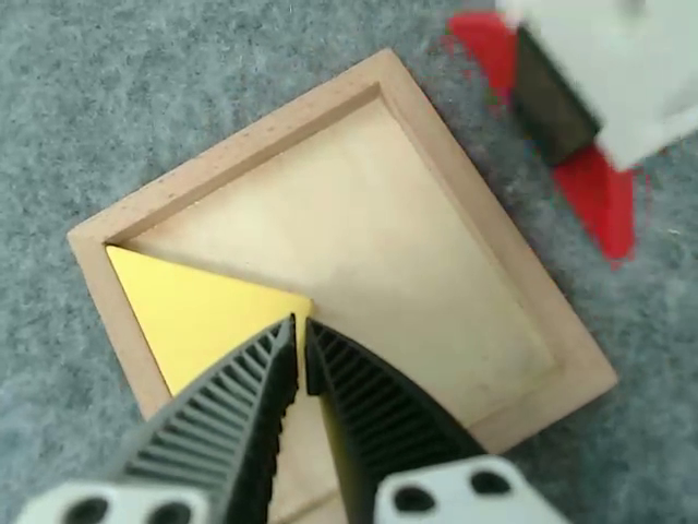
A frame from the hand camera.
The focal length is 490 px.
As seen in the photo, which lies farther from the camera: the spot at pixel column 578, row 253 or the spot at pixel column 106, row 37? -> The spot at pixel column 106, row 37.
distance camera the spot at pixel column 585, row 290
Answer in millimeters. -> The depth is 133 millimetres.
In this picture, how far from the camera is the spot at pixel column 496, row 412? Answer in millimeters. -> The depth is 129 millimetres.
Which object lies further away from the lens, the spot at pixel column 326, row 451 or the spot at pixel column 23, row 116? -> the spot at pixel column 23, row 116
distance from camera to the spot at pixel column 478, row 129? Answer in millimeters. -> I'd estimate 146 millimetres.
